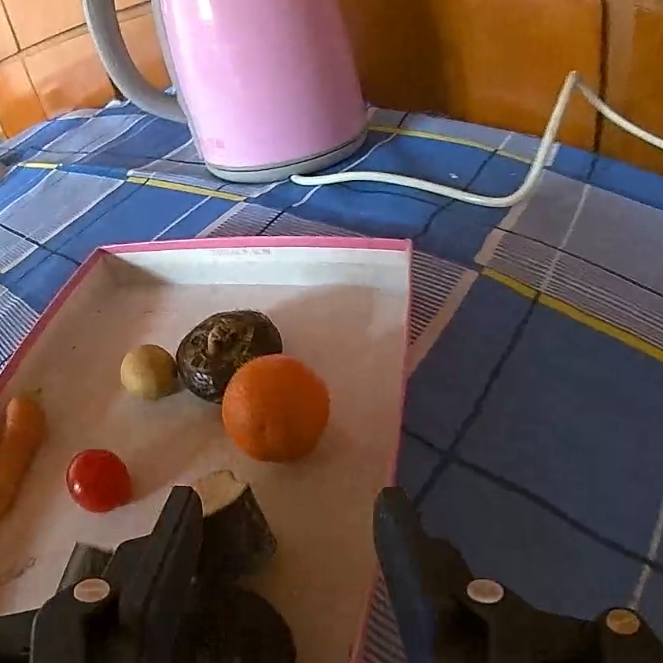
Query: Relative to the orange at (273, 400), where is the dark disc-shaped fruit at (225, 340) along the camera's left/right, up/down and forward/back axes?
Result: Left by 2 centimetres, up by 2 centimetres, forward by 3 centimetres
Query: Assess: is the orange at (273, 400) narrow enough for a finger spread of 6 centimetres?
Result: Yes
